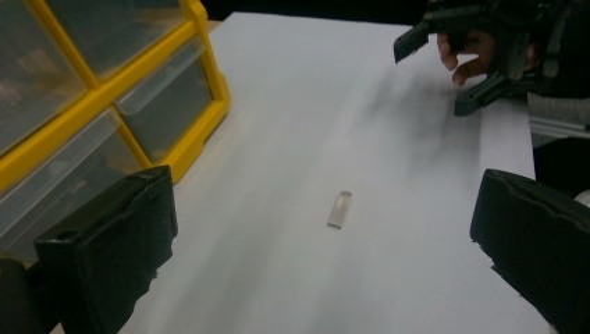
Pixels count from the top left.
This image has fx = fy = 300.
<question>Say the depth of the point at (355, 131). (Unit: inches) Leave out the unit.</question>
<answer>13.5</answer>
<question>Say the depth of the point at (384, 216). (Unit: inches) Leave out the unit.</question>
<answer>10.6</answer>
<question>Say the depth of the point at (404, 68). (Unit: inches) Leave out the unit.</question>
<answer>16.5</answer>
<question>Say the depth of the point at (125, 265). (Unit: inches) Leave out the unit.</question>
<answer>2.6</answer>
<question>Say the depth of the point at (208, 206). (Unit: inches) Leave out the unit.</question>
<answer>11.5</answer>
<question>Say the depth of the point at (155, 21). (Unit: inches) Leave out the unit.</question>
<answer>10.4</answer>
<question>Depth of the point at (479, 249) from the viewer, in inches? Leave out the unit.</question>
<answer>9.5</answer>
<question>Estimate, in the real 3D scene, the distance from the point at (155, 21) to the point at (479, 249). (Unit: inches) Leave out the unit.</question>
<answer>13.2</answer>
